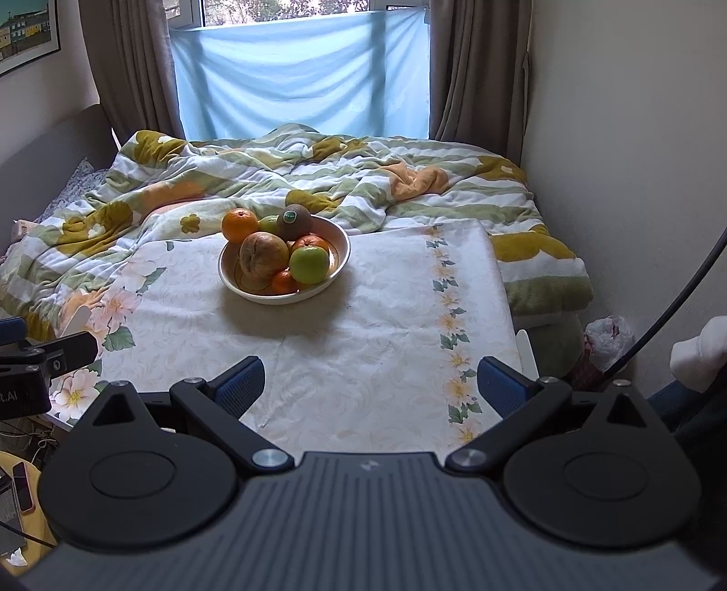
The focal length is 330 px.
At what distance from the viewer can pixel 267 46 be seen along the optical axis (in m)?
1.290

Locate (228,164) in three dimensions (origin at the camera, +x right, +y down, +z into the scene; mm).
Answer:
(-479, -395, 1049)

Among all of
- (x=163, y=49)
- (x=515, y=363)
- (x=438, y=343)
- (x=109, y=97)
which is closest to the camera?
(x=515, y=363)

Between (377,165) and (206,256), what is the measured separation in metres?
0.767

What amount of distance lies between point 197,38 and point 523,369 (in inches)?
73.68

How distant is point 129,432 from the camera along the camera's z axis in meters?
0.055

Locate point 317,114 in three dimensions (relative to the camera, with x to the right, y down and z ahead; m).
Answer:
(-0.251, -0.820, 1.535)

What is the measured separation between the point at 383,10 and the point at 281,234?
1.384m

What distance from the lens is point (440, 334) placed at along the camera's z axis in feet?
1.344

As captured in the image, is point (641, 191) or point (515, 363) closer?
point (515, 363)

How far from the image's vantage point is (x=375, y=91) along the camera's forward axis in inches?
57.57

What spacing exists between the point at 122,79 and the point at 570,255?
1.976m

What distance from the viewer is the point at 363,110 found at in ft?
5.006

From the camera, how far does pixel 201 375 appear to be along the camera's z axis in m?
0.363

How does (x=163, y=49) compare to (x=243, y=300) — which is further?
(x=163, y=49)

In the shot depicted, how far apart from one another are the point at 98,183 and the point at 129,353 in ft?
3.893

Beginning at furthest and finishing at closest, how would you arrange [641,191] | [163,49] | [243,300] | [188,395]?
1. [163,49]
2. [641,191]
3. [243,300]
4. [188,395]

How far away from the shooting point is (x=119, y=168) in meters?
1.010

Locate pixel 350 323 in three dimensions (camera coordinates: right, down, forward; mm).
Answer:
(-22, 56, 426)

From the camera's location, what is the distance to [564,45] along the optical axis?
0.814m

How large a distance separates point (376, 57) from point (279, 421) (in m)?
1.577

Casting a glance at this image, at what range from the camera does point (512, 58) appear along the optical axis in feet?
3.724

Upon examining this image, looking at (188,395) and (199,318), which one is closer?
(188,395)
